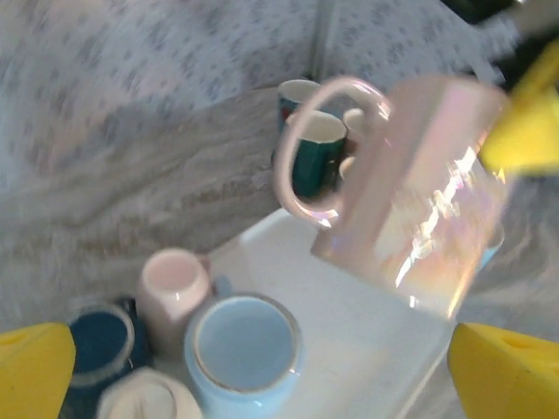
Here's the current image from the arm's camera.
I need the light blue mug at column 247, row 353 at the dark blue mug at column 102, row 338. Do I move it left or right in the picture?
Left.

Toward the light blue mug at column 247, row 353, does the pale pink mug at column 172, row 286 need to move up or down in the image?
Down.

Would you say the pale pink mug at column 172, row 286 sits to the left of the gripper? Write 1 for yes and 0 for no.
1

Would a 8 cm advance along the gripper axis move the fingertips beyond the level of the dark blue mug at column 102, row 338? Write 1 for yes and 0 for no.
0

